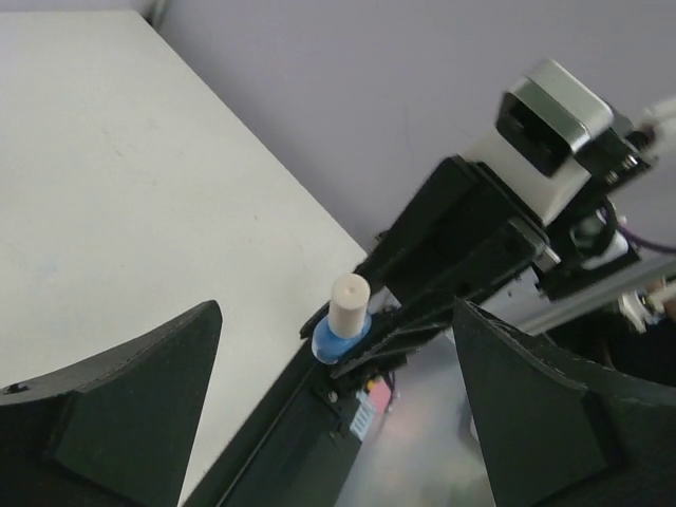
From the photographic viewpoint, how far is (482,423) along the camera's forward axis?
0.385 ft

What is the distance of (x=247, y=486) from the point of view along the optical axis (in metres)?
0.50

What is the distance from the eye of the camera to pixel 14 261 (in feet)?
1.54

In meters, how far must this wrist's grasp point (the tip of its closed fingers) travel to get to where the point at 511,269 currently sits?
0.11

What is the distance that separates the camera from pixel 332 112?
81.7 centimetres

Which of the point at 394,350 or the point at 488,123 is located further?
the point at 488,123

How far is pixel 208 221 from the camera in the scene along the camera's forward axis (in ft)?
2.20

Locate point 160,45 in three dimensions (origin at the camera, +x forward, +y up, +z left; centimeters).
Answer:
(81.7, 42.6, 35.9)

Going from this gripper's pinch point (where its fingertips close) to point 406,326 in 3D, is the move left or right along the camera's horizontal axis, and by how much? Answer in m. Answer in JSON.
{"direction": "right", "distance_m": 0.036}

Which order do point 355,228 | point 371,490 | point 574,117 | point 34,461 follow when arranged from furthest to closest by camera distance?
point 355,228
point 371,490
point 574,117
point 34,461

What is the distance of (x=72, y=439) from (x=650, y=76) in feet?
2.52

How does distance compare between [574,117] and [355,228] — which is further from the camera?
[355,228]

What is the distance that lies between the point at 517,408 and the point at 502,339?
0.02 m

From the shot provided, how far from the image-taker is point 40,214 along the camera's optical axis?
0.51 metres

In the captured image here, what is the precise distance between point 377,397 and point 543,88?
0.60 m

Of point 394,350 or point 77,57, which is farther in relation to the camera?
point 77,57

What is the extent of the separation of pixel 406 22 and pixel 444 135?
0.20 metres

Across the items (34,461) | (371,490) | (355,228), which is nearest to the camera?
(34,461)

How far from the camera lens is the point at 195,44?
0.87 metres

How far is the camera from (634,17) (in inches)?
22.26

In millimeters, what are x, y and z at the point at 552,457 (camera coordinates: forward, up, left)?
(79, -38, -41)

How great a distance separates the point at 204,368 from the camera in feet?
0.43

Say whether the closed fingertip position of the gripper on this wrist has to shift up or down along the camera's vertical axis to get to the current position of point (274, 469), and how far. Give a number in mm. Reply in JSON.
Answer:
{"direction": "down", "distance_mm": 250}

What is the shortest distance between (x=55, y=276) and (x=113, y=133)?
26.7cm

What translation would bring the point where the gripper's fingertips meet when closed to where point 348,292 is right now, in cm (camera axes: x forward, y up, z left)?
(1.2, 0.5, -0.5)

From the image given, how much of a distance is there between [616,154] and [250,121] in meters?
0.83

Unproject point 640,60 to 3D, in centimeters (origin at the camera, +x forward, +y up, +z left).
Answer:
(58.3, 28.3, -42.7)
